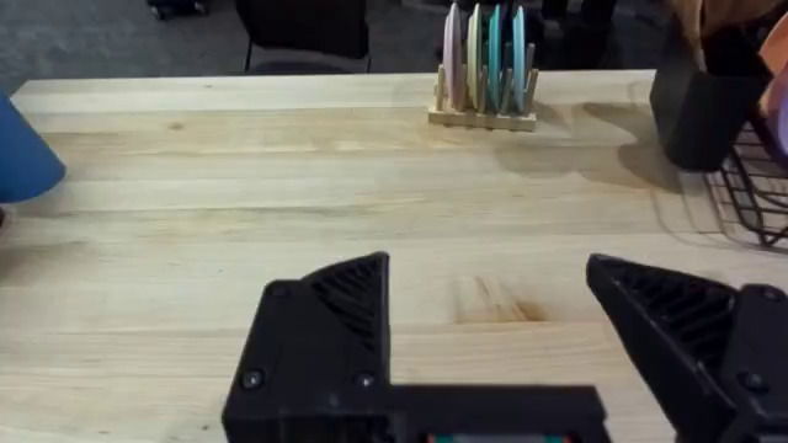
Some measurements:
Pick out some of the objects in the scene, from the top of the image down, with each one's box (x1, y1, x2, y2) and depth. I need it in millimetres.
1. black chair: [236, 0, 372, 74]; 1544 mm
2. colored plate: [467, 4, 481, 110]; 472 mm
3. colored plate: [443, 4, 464, 108]; 481 mm
4. colored plate: [488, 5, 501, 112]; 476 mm
5. colored plate: [512, 6, 527, 113]; 470 mm
6. black bin: [650, 18, 772, 172]; 396 mm
7. black wire rack: [707, 116, 788, 246]; 471 mm

